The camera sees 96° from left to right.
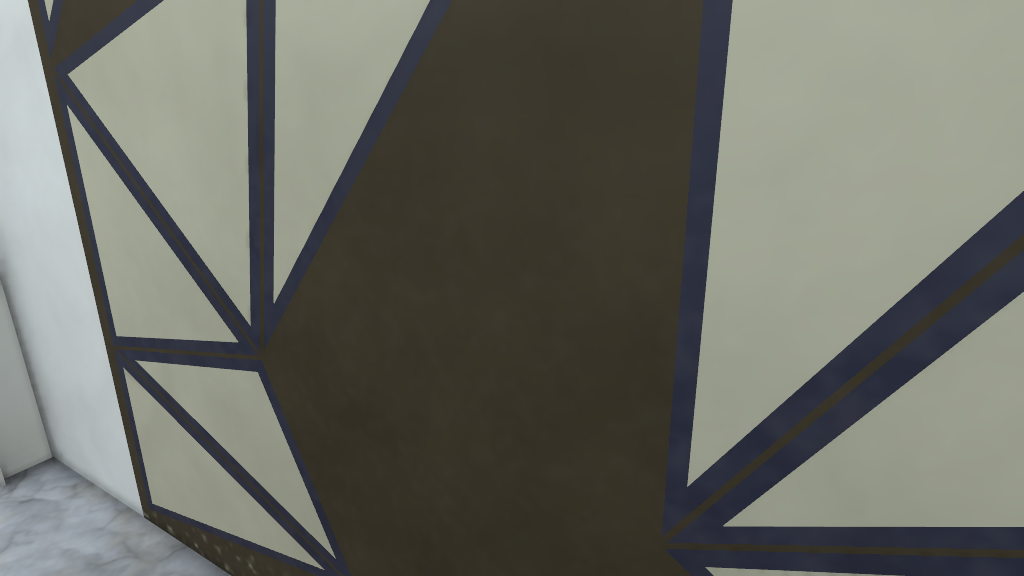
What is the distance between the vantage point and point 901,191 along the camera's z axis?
356 millimetres

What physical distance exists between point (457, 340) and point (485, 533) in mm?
289

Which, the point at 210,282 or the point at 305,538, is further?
the point at 305,538

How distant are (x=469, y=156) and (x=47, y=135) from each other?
0.914 m

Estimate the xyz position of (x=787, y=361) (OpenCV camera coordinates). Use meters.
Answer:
(0.252, 0.067, 0.423)

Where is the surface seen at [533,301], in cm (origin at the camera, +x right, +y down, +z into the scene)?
(2.4, 1.5, 52.0)

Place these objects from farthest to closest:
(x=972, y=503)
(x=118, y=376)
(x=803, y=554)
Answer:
(x=118, y=376)
(x=803, y=554)
(x=972, y=503)

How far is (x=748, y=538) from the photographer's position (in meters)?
0.485

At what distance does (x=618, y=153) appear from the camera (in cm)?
43.9

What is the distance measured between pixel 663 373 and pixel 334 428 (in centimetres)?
52.3

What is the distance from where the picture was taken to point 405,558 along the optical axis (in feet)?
2.436

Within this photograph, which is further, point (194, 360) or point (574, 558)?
point (194, 360)

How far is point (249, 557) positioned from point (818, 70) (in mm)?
1233

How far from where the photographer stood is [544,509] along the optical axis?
1.944 feet

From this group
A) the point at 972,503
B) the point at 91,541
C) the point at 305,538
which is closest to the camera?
the point at 972,503

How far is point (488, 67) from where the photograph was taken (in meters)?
0.471

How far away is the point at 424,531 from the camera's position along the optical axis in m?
0.705

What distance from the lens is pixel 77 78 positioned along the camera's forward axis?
778mm

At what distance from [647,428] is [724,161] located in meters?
0.283

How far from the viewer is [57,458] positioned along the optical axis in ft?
4.264

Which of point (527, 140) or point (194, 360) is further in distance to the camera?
point (194, 360)

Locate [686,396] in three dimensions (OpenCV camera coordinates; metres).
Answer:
(0.178, 0.111, 0.473)

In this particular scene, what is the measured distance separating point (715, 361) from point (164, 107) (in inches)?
33.11
